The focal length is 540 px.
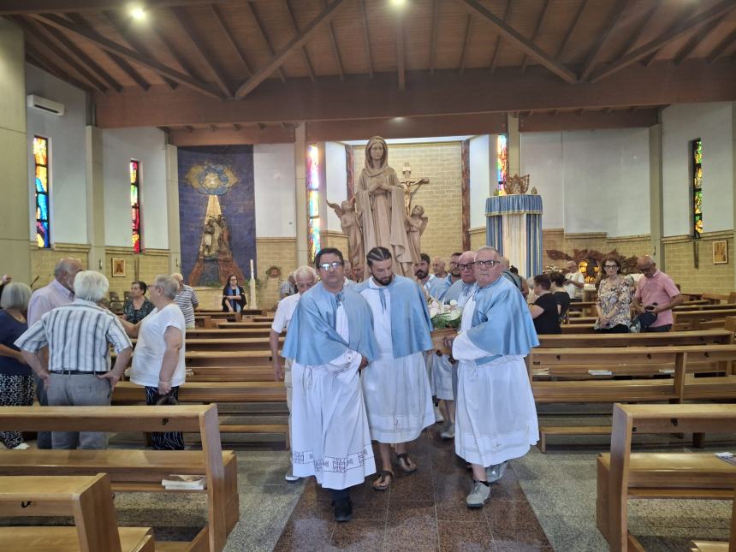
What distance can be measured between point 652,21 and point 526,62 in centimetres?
254

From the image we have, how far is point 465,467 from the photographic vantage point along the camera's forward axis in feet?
13.3

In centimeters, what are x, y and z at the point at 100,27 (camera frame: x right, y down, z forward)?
(-507, -471, 1028)

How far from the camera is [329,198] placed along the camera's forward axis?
18.9m

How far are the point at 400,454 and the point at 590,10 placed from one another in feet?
31.2

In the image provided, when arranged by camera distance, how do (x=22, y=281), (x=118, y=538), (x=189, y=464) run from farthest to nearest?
(x=22, y=281), (x=189, y=464), (x=118, y=538)

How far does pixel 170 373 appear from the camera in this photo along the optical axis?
12.5ft

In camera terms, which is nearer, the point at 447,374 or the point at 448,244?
the point at 447,374

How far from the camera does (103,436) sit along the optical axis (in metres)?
3.66

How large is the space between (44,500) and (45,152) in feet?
41.9

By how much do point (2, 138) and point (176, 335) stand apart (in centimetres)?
744

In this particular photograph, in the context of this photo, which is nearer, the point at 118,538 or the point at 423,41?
the point at 118,538

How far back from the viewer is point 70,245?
12.7m

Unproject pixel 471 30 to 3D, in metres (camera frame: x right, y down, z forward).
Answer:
(2.03, -4.84, 10.68)

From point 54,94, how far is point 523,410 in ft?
42.0

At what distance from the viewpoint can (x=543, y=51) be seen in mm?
10758

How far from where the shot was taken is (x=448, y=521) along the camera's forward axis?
317cm

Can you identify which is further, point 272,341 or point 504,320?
point 272,341

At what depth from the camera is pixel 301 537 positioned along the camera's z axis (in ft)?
9.86

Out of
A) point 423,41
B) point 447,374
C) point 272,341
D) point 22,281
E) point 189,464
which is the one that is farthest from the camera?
point 423,41

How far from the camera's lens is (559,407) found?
5746mm

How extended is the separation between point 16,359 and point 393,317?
3.03 metres

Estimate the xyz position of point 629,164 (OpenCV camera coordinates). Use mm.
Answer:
(8366, -3560, 17344)
